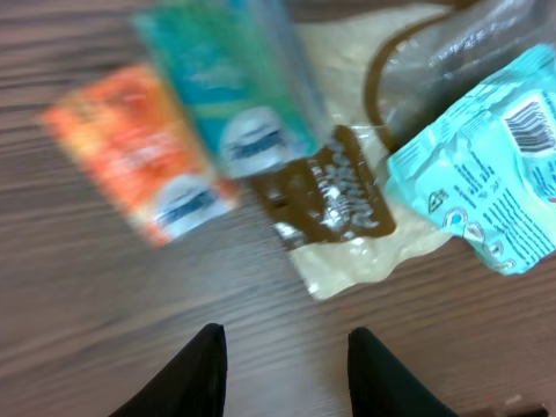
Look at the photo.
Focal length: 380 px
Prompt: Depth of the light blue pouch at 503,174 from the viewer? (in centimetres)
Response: 15.9 centimetres.

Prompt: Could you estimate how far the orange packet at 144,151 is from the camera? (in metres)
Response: 0.157 metres.

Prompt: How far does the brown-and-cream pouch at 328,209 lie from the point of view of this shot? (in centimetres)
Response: 18.9 centimetres.

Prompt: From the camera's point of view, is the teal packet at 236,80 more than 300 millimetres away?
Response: No.

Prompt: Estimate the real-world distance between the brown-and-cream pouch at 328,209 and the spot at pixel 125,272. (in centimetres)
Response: 11.9 centimetres.

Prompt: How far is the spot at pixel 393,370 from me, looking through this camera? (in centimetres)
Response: 6.8 centimetres.

